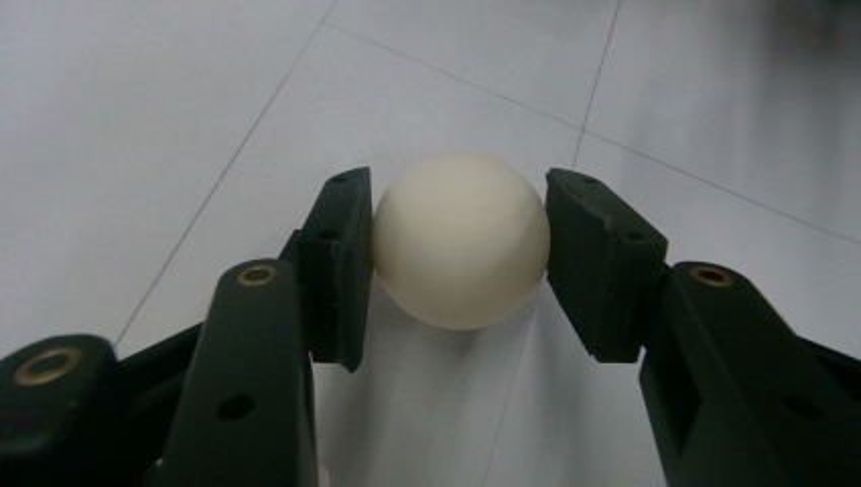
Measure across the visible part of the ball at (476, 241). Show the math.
Actual size ~ 3.5 cm
Edge pixels: (374, 241), (549, 241)
Size in pixels = 549 - 374 = 175 px
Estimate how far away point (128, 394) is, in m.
0.062
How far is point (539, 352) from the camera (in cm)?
11.6
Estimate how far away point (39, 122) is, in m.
0.117
